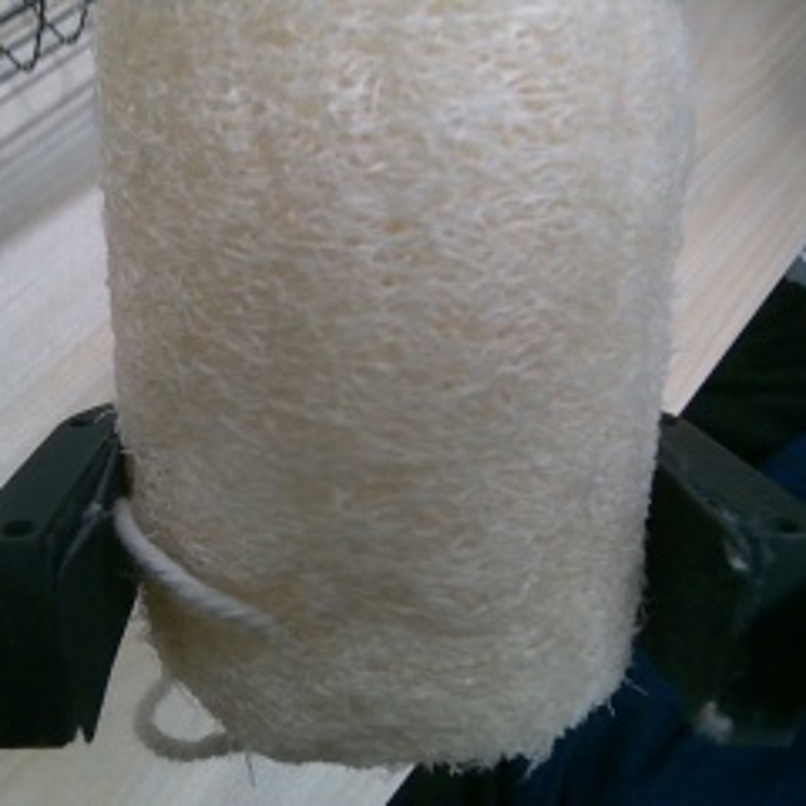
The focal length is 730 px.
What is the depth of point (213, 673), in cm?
7.4
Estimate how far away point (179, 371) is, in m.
0.067
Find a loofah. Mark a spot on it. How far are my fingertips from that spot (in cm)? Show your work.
Where the fingertips would meet: pixel (358, 451), depth ≈ 11.4 cm
Loofah: pixel (397, 162), depth ≈ 5.6 cm
Ahead = object depth - fingertip depth = 5.6 - 11.4 = -5.8 cm
Right of the fingertips ≈ -0.2 cm
Down from the fingertips ≈ -2.6 cm
Distance = √(ahead² + right² + down²) = √((-5.8)² + (-0.2)² + (-2.6)²) = 6.4 cm
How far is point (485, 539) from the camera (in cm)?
6.5
